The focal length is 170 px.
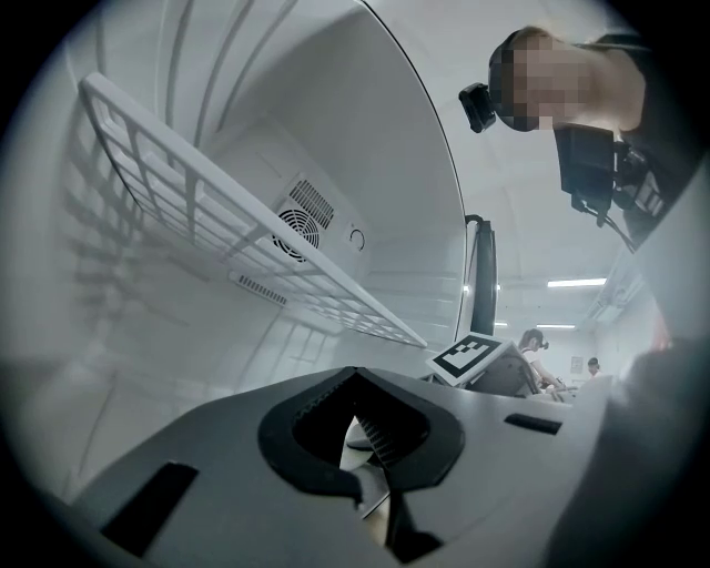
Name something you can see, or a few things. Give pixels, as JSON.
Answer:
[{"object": "fridge", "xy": [333, 110]}]

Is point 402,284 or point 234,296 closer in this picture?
point 234,296

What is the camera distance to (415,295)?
281 millimetres

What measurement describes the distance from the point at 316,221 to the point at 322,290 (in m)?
0.194

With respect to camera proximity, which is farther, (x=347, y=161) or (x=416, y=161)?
(x=347, y=161)

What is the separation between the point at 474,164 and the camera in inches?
73.17

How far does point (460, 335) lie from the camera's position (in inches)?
8.90

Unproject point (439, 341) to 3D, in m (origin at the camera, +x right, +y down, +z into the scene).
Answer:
(0.125, 0.081, 0.227)

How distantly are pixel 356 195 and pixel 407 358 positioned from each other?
0.993ft

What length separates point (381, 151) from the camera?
0.206 meters

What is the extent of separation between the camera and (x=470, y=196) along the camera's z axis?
227.9cm

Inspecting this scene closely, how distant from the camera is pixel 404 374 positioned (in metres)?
0.231

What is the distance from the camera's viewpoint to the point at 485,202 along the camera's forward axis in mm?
2239

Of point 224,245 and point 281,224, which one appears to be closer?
point 281,224

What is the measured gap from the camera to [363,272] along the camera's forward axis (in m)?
0.367

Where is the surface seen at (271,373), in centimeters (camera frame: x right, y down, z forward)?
(-12.9, 13.4, 22.6)

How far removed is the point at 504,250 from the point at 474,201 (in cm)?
135.7

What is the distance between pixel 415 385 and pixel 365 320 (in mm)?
106
